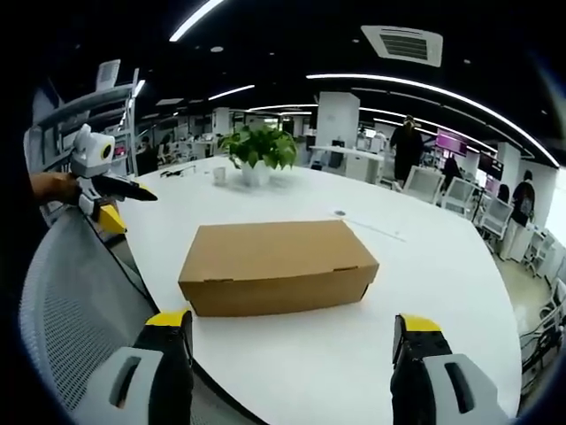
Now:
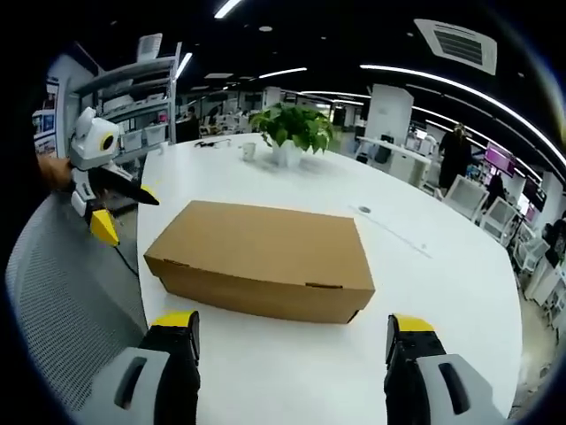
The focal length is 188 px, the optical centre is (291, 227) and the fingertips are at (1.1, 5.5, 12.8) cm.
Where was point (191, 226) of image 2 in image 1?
[209, 247]
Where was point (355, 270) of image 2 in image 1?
[359, 254]
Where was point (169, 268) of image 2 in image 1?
[206, 289]
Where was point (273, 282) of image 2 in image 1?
[303, 275]
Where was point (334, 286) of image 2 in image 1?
[351, 267]
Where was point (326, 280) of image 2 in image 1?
[342, 265]
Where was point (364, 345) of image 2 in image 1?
[378, 314]
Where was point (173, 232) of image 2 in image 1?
[196, 255]
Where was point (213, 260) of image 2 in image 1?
[247, 271]
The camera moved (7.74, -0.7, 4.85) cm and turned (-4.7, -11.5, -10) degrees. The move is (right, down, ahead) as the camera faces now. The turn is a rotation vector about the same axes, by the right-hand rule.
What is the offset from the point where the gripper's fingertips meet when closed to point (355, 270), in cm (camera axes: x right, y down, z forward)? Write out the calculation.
Same point in image 1: (359, 254)
Lens distortion: small
With the camera's turn undone = (359, 254) rotated by (4.7, 11.5, 10) degrees = (399, 256)
Parallax in x = 399 - 355 = 44 px
Pixels from centre = 399 - 291 = 108 px
Depth = (focal length * move right - pixels from centre * move ahead) / parallax = (188 * 7.74 - 108 * 4.85) / 44 = (1455.12 - 523.8) / 44 = 931.32 / 44 = 21.2 cm
Right of the camera ~ 7.7 cm
Down from the camera ~ 5.2 cm
From the fingertips = (right, down, depth) - fingertips = (7.7, 5.2, 21.2) - (1.1, 5.5, 12.8) = (6.6, -0.3, 8.4) cm
Between the fingers? no
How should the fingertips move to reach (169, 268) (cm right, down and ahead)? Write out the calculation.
Same point in image 1: (206, 289)
Lens distortion: too large to triangulate
Depth ~ 19.9 cm
Right of the camera ~ -15.6 cm
Down from the camera ~ 5.3 cm
From the fingertips = (right, down, depth) - fingertips = (-15.6, 5.3, 19.9) - (1.1, 5.5, 12.8) = (-16.7, -0.2, 7.1) cm
Between the fingers? no
